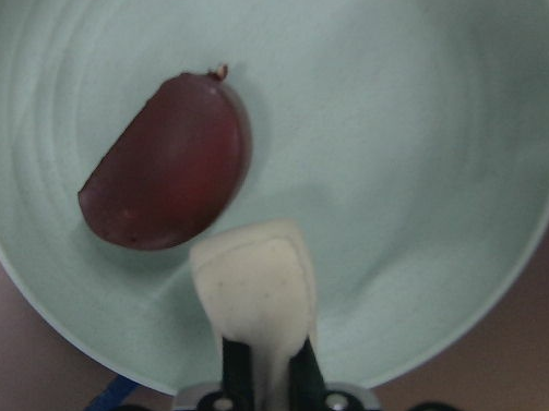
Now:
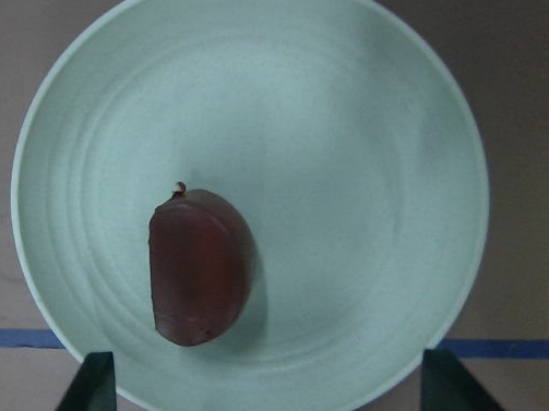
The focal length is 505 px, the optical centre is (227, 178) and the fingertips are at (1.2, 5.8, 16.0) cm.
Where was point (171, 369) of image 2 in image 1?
[53, 237]
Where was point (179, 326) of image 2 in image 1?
[106, 209]
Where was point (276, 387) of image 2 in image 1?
[142, 329]
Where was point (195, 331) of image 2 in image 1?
[120, 229]
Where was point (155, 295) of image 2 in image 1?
[107, 161]
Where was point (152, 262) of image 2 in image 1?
[133, 124]
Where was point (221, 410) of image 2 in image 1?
[73, 313]
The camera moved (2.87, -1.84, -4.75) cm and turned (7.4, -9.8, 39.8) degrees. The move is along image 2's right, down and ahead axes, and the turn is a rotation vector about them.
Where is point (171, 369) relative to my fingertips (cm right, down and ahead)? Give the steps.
In image 1: (53, 237)
Lens distortion: small
Without the rotation = (53, 237) rotated by (-7.4, 9.8, -39.8) degrees = (233, 367)
Shift in x = 233 - 171 = 62 px
Pixels from centre = 233 - 227 = 6 px
Depth = (focal length × move right - pixels from centre × move ahead) / shift = (505 × 2.87 - 6 × (-4.75)) / 62 = (1449.35 - (-28.5)) / 62 = 1477.85 / 62 = 23.8 cm
Right of the camera = (x - centre x) × depth / focal length = (171 - 227) × 23.8 / 505 = -2.6 cm
Down from the camera = (y - centre y) × depth / focal length = (369 - 178) × 23.8 / 505 = 9.0 cm
From the fingertips = (right, down, depth) - fingertips = (-2.6, 9.0, 23.8) - (1.2, 5.8, 16.0) = (-3.8, 3.2, 7.8) cm
Would closing now pinch that exact spot? no
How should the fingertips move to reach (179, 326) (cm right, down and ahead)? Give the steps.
In image 1: (106, 209)
Lens distortion: small
Without the rotation = (106, 209) rotated by (-7.4, 9.8, -39.8) degrees = (256, 311)
Shift in x = 256 - 179 = 77 px
Pixels from centre = 256 - 227 = 29 px
Depth = (focal length × move right - pixels from centre × move ahead) / shift = (505 × 2.87 - 29 × (-4.75)) / 77 = (1449.35 - (-137.75)) / 77 = 1587.1 / 77 = 20.6 cm
Right of the camera = (x - centre x) × depth / focal length = (179 - 227) × 20.6 / 505 = -2.0 cm
Down from the camera = (y - centre y) × depth / focal length = (326 - 178) × 20.6 / 505 = 6.0 cm
From the fingertips = (right, down, depth) - fingertips = (-2.0, 6.0, 20.6) - (1.2, 5.8, 16.0) = (-3.2, 0.2, 4.6) cm
Would closing now pinch that exact spot? no
